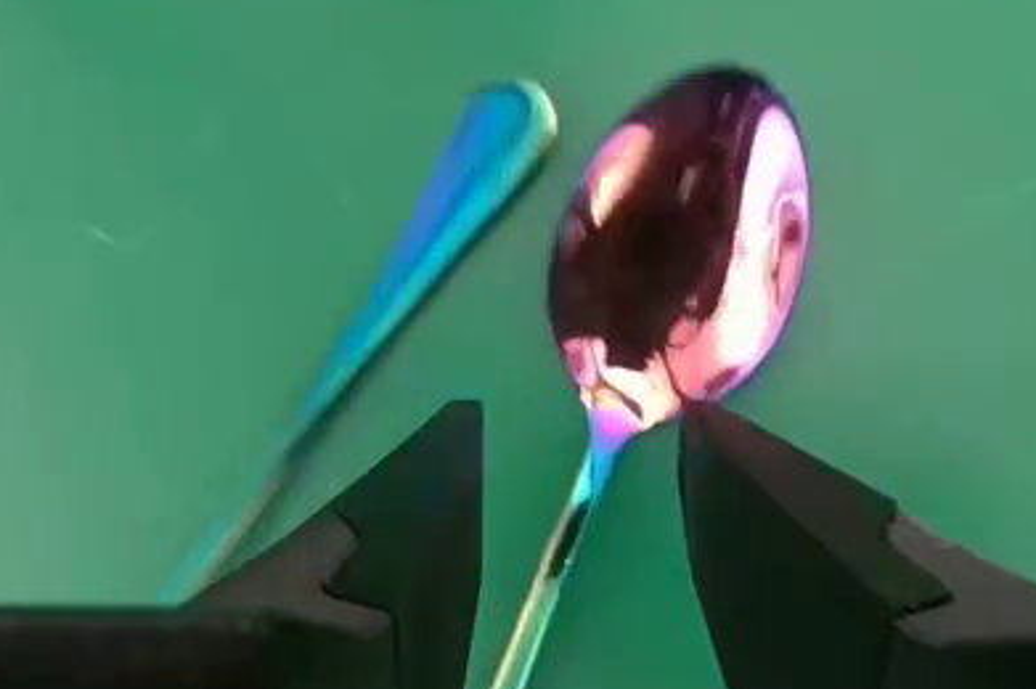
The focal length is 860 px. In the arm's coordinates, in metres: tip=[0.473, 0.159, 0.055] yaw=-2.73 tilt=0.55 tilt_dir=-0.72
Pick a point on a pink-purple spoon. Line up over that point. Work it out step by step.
Pink-purple spoon: at (682, 250)
Where the gripper would land: (607, 418)
Offset right in the image ≈ 0.013 m
Offset up in the image ≈ 0.026 m
Image right, in the arm's axes = (cos(yaw), sin(yaw)) = (cos(-2.73), sin(-2.73)) = (-0.916, -0.400)
Image up, in the arm's axes = (-sin(yaw), cos(yaw)) = (0.400, -0.916)
Move = offset right × image right + offset up × image up = 0.013 × (-0.916, -0.400) + 0.026 × (0.400, -0.916) = (-0.002, -0.029) m
Goal = tip + move = (0.473, 0.159) + (-0.002, -0.029) = (0.471, 0.130) m
Distance to move = √((-0.002)² + (-0.029)²) = 0.029 m
Already lined up (within 0.02 m)? 0.029 ≥ 0.02, so no
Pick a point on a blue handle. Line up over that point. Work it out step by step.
Blue handle: at (414, 261)
Where the gripper would land: (607, 418)
Offset right in the image ≈ -0.038 m
Offset up in the image ≈ 0.030 m
Image right, in the arm's axes = (cos(yaw), sin(yaw)) = (cos(-2.73), sin(-2.73)) = (-0.916, -0.400)
Image up, in the arm's axes = (-sin(yaw), cos(yaw)) = (0.400, -0.916)
Move = offset right × image right + offset up × image up = -0.038 × (-0.916, -0.400) + 0.030 × (0.400, -0.916) = (0.047, -0.012) m
Goal = tip + move = (0.473, 0.159) + (0.047, -0.012) = (0.520, 0.147) m
Distance to move = √(0.047² + (-0.012)²) = 0.049 m
Already lined up (within 0.02 m)? 0.049 ≥ 0.02, so no
